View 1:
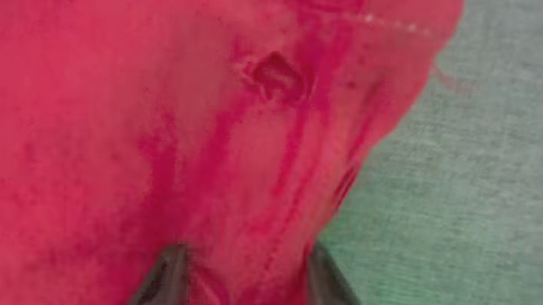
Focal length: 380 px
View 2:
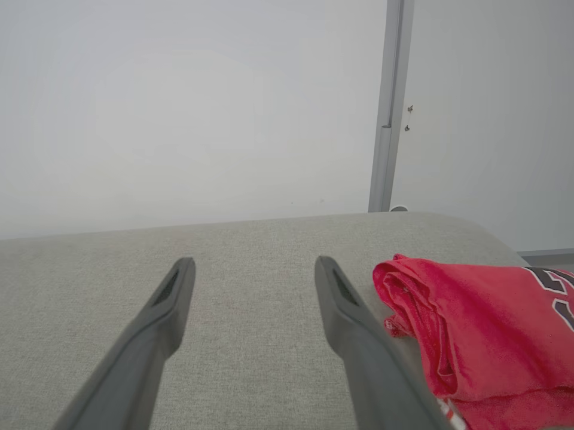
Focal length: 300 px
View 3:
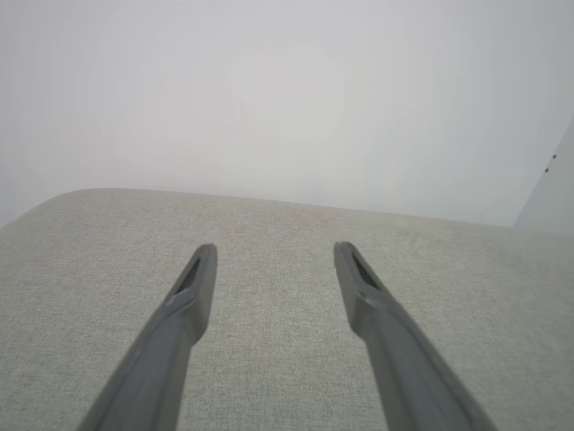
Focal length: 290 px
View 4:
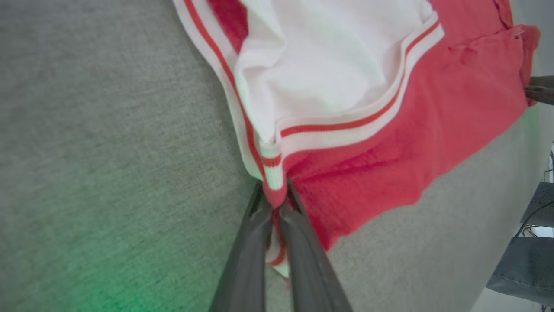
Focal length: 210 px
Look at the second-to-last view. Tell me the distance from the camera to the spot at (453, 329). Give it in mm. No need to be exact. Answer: 290 mm
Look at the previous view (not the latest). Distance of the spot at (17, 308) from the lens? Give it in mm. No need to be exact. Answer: 253 mm
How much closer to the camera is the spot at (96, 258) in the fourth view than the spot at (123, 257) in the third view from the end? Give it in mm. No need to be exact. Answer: 306 mm
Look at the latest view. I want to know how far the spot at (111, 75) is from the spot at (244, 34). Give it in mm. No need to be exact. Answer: 63 mm
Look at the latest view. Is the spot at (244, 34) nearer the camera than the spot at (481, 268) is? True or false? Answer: true
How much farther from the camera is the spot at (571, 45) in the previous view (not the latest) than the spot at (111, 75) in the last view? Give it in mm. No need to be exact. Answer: 505 mm
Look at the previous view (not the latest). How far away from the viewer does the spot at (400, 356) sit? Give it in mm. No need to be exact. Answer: 66 mm
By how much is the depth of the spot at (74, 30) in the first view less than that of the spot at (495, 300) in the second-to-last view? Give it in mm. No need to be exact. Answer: 246 mm
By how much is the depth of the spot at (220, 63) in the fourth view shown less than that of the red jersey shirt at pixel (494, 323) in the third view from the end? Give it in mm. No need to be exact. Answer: 134 mm
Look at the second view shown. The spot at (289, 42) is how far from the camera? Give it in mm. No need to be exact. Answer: 521 mm
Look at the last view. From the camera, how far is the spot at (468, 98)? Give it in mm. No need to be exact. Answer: 175 mm
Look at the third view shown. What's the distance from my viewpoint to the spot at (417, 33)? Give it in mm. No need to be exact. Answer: 551 mm
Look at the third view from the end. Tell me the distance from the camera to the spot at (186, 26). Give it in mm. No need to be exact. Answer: 485 mm
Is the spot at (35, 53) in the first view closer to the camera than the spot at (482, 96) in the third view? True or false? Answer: true
